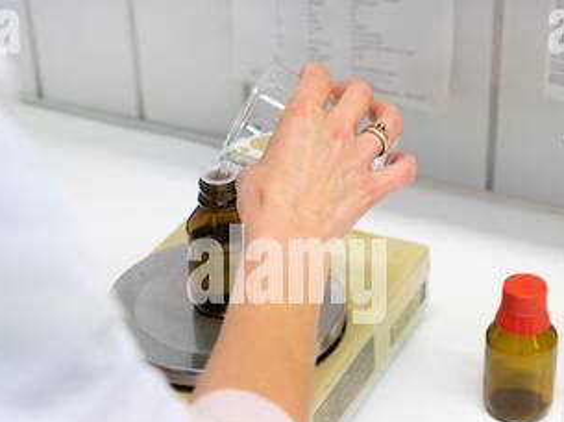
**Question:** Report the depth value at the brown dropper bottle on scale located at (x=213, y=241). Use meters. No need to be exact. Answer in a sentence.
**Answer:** From the lens, the brown dropper bottle on scale located at (x=213, y=241) is about 1.22 meters away.

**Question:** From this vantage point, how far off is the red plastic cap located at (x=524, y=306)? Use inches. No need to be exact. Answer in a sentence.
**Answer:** The red plastic cap located at (x=524, y=306) lies at roughly 46 inches from the camera.

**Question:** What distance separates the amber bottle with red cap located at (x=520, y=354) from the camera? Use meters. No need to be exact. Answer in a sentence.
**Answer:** The amber bottle with red cap located at (x=520, y=354) lies at roughly 1.21 meters from the camera.

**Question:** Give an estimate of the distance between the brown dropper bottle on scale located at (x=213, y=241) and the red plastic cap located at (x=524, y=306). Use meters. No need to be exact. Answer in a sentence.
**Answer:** The distance separating the brown dropper bottle on scale located at (x=213, y=241) and the red plastic cap located at (x=524, y=306) is roughly 0.22 meters.

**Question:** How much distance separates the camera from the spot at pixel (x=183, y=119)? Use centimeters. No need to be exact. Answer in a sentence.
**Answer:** From where the picture was taken, the spot at pixel (x=183, y=119) is about 159 centimeters away.

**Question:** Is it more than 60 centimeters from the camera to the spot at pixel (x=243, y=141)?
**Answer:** yes

